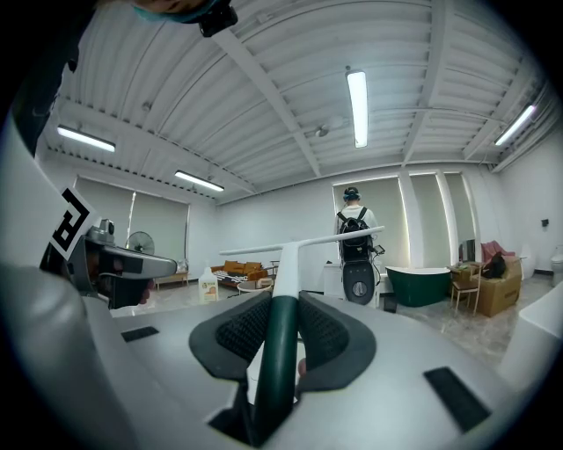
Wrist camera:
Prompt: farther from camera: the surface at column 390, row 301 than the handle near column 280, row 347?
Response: Yes

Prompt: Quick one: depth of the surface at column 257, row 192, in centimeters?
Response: 376.1cm

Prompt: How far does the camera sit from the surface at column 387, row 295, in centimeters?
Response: 212.2cm

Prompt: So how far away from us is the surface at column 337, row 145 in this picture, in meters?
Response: 2.219m

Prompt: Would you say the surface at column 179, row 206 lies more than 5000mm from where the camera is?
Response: No

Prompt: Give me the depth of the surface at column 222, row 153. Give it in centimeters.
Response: 227.7cm

